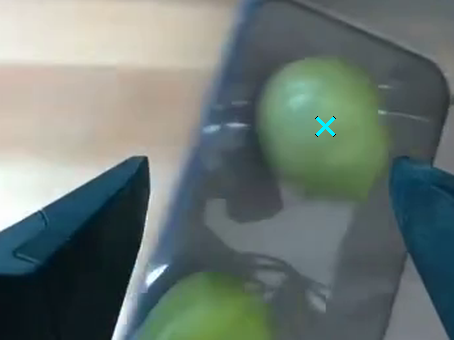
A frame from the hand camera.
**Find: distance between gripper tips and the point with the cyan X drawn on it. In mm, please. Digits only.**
68

